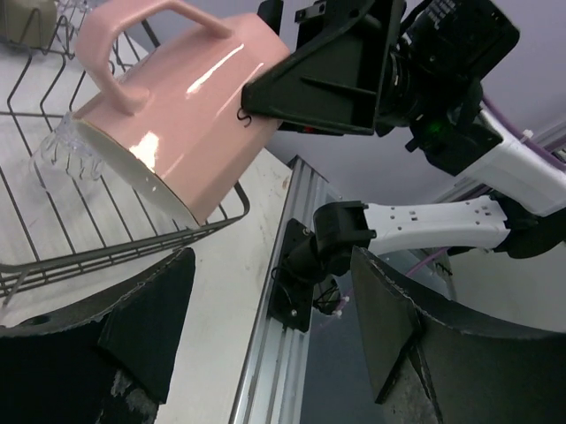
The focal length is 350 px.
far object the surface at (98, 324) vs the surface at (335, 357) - The surface at (335, 357)
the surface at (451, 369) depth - 7cm
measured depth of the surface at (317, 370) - 48cm
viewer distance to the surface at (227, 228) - 52cm
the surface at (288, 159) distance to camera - 77cm
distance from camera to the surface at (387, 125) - 31cm
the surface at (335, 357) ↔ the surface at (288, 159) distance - 42cm
